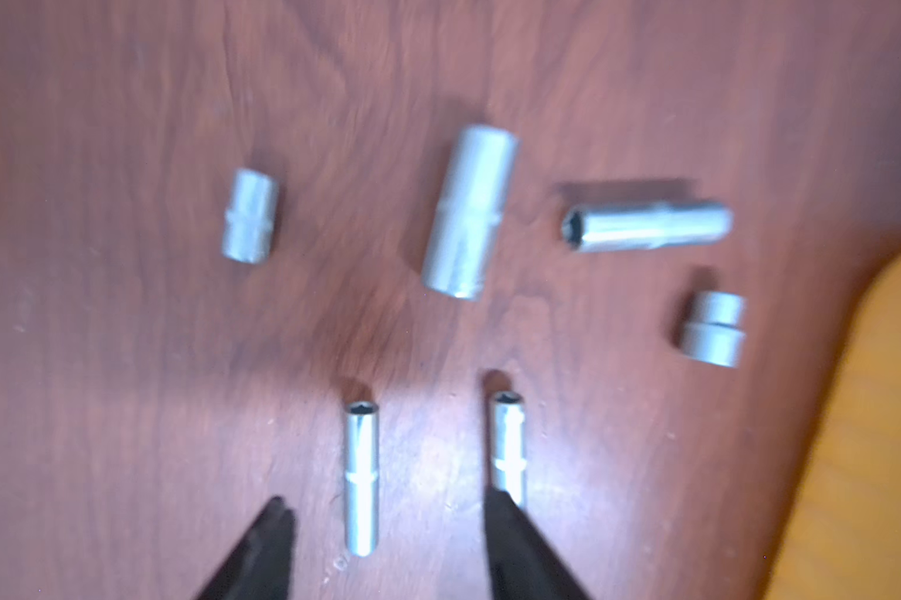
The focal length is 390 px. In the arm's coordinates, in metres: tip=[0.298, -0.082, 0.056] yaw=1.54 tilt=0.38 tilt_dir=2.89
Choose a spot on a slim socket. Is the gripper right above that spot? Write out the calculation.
Slim socket: pixel (362, 477)
Where the gripper would land: (383, 426)
Error right in the image ~ -0.008 m
Error up in the image ~ -0.015 m
Image right, in the arm's axes = (cos(yaw), sin(yaw)) = (cos(1.54), sin(1.54)) = (0.031, 1.000)
Image up, in the arm's axes = (-sin(yaw), cos(yaw)) = (-1.000, 0.031)
Move = error right * image right + error up * image up = -0.008 * (0.031, 1.000) + (-0.015) * (-1.000, 0.031) = (0.015, -0.008) m
Goal = tip + move = (0.298, -0.082) + (0.015, -0.008) = (0.313, -0.090) m
Length of the move = sqrt(0.015**2 + (-0.008)**2) = 0.017 m
Lined up (within 0.02 m)? 0.017 < 0.02, so yes
